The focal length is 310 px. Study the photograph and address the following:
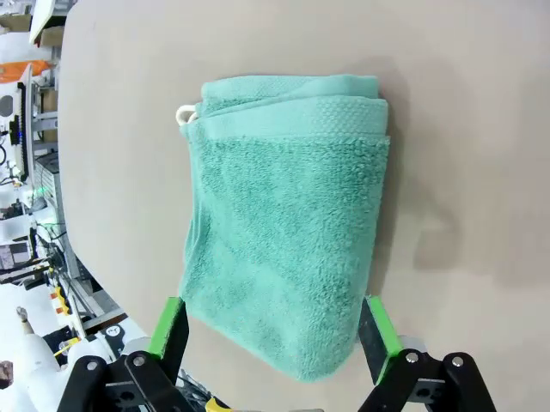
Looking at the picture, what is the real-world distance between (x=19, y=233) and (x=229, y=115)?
1.911 meters

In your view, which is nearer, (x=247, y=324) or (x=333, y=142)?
(x=333, y=142)

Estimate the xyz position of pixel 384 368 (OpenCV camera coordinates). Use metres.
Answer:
(0.037, 0.054, 0.094)

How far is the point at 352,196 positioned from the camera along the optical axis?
14.9 centimetres

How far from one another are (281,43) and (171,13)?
15.5cm

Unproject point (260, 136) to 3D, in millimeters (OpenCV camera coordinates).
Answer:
(-9, -46, 184)

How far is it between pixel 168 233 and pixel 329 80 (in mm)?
253

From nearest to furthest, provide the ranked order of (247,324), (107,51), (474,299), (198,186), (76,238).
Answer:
(474,299), (247,324), (198,186), (107,51), (76,238)

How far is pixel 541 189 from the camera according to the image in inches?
4.48

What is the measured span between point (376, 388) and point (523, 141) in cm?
13.2

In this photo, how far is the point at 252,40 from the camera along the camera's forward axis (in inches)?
8.06

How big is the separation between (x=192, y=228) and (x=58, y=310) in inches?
73.88

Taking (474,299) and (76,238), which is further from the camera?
(76,238)

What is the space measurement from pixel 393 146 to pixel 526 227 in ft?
0.285

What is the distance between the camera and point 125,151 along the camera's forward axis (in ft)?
1.189

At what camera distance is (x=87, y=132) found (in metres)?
0.454

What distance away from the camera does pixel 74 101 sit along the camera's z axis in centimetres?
48.9

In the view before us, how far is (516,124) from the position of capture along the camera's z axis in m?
0.117

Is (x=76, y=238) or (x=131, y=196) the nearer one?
(x=131, y=196)

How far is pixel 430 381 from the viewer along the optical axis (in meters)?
0.080

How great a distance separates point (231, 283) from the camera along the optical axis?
230 millimetres

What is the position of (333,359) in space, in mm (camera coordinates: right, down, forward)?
(35, 91, 175)

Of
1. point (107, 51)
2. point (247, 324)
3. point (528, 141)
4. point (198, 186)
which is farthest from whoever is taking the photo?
point (107, 51)
